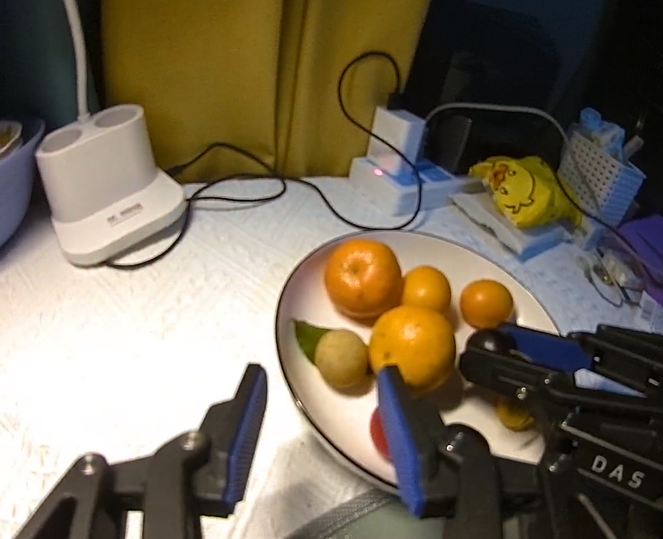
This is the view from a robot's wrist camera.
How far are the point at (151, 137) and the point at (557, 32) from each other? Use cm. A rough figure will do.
56 centimetres

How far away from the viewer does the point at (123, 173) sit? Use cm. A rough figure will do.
22 centimetres

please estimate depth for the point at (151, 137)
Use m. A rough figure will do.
0.26 metres

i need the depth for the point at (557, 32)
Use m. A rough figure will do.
0.35 metres

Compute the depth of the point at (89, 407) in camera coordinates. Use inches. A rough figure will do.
5 inches

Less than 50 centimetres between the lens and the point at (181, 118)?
yes

